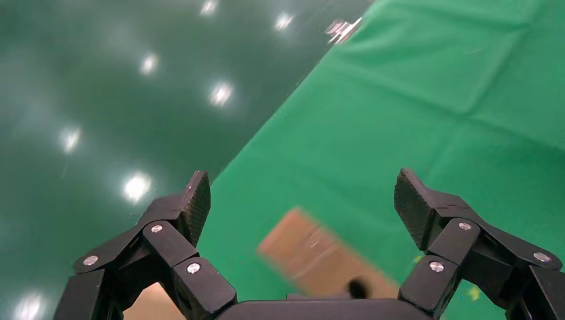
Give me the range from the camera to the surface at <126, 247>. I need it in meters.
about 0.098 m
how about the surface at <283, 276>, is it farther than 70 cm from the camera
nope
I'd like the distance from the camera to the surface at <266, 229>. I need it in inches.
about 18.8 in
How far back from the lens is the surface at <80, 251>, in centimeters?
about 51.8 cm
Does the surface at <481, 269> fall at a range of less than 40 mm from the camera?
nope
